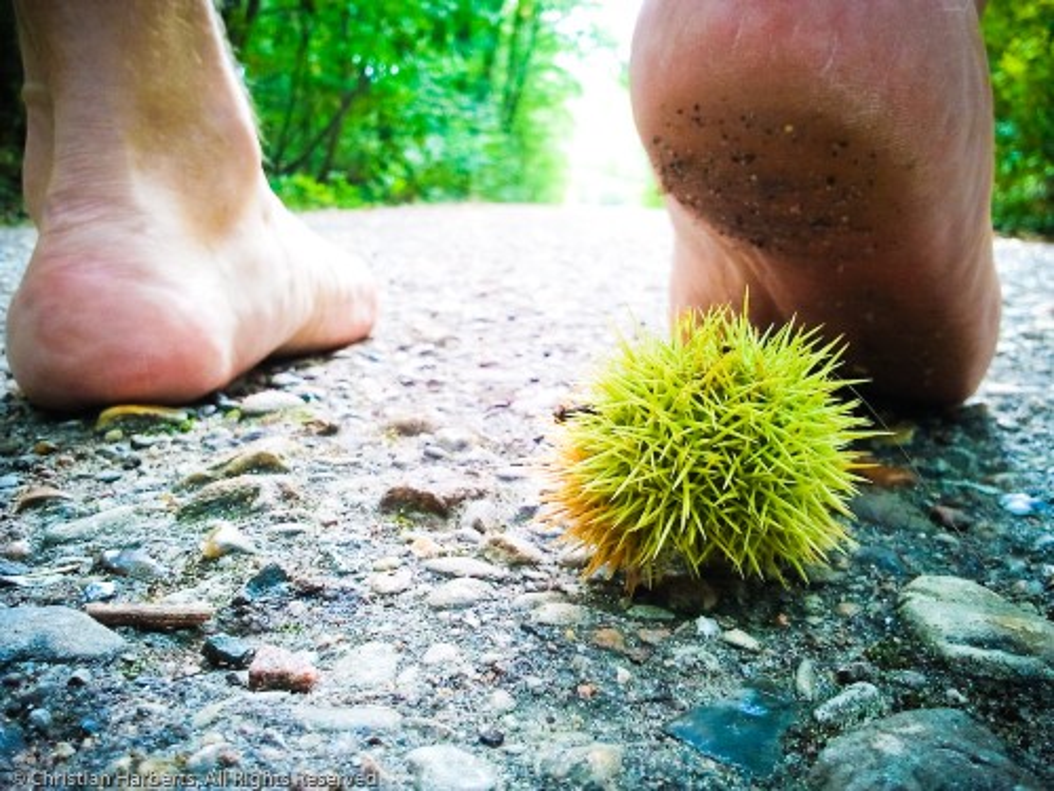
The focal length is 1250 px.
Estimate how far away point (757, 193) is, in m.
0.26
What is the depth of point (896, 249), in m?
0.27
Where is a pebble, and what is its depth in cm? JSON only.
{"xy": [738, 728], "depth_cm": 19.7}
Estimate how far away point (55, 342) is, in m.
0.29
